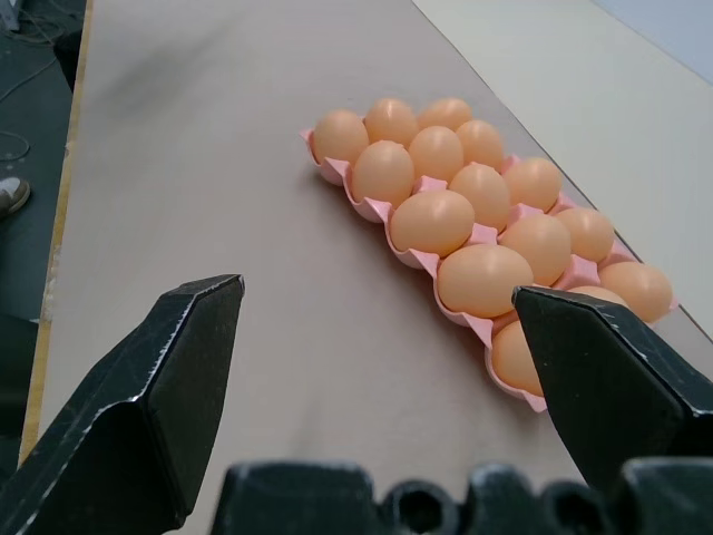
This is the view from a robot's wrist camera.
[request] Does the egg @ 479,275 stretch wider than 0.9 inches? (yes/no)
[reply] Yes.
